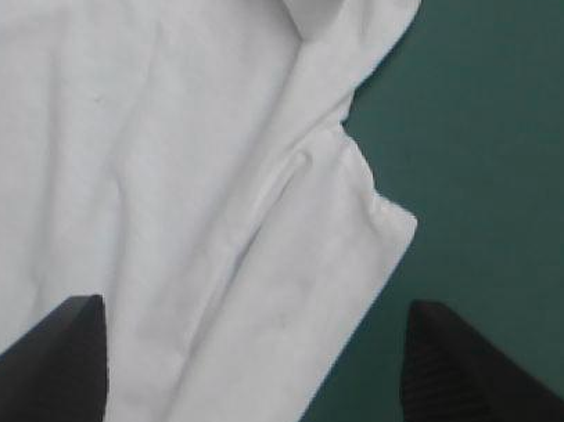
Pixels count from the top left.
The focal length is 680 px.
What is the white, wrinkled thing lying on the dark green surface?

A piece of fabric, possibly a garment

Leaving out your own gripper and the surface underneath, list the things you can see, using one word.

Cloth

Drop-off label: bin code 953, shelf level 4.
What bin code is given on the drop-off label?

The bin code on the label is 953.

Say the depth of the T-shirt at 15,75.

14.0 in

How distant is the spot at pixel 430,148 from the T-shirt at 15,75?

8.6 in

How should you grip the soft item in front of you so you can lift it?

Pinch a fold or edge gently

